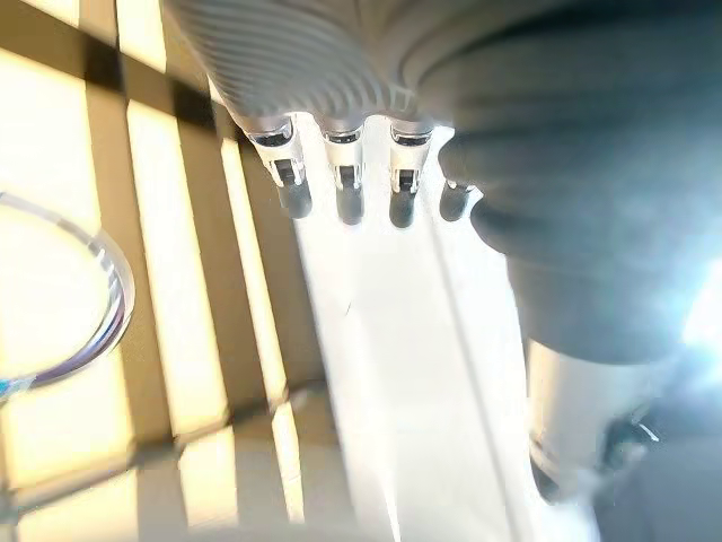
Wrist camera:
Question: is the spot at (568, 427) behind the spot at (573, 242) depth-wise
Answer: yes

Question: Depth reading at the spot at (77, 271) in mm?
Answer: 410

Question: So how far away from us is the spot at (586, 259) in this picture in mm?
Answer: 72

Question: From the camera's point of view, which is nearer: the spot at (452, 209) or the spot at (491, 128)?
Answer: spot at (491, 128)

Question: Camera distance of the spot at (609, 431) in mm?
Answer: 138

